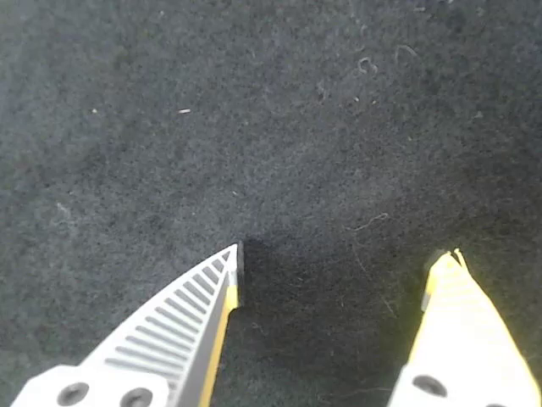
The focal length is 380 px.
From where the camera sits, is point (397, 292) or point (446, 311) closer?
point (446, 311)

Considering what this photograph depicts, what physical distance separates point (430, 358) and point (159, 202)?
8.5cm

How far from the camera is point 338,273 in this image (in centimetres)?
12.2

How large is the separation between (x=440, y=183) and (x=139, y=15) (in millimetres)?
103

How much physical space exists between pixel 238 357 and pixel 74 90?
0.324ft

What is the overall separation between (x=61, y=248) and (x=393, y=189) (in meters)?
0.107

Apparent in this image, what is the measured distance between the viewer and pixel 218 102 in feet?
0.384

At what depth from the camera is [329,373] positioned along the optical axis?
127 millimetres

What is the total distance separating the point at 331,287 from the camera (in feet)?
0.404

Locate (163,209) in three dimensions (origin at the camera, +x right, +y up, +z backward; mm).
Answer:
(-31, -4, -122)

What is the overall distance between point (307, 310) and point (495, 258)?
0.061m

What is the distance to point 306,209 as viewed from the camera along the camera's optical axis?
0.394 ft

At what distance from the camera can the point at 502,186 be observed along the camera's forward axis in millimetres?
118

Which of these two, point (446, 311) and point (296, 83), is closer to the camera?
point (446, 311)

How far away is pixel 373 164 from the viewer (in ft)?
0.386

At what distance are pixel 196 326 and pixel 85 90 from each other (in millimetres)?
79

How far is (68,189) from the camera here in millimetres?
122

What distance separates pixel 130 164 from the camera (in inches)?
4.73

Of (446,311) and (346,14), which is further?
(346,14)

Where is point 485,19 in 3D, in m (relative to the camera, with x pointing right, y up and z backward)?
(0.065, 0.052, -0.111)

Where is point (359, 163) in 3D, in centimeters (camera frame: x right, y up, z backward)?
(3.0, 1.1, -11.8)
